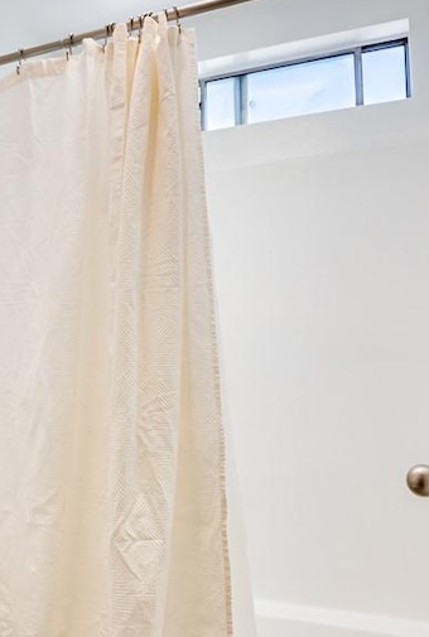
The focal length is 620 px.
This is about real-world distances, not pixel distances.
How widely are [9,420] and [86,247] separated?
0.49m

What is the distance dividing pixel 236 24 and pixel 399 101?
0.67m

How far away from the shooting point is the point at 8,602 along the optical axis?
1.47m

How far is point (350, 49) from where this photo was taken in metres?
2.30

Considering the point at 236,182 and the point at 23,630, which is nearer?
the point at 23,630

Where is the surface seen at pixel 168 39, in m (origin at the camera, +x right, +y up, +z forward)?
(-0.11, 0.65, 1.47)

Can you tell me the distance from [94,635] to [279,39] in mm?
2001

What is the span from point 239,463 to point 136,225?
114cm

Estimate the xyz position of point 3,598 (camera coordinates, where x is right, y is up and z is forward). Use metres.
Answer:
(-0.53, -0.70, 1.48)

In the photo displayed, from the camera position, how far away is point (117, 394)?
1.32 metres

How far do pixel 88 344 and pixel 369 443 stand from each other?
3.47ft

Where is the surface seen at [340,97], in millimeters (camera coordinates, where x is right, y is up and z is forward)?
(438, 784, 2297)

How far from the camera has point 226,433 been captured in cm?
148

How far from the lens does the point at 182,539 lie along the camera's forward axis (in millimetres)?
1356

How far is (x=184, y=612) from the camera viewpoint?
134cm

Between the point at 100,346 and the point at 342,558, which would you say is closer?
the point at 100,346

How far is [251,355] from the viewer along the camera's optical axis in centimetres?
222

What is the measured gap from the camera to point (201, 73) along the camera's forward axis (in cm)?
244

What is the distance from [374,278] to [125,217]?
1041mm

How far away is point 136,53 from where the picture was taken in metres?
1.48

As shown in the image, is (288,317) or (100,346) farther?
(288,317)
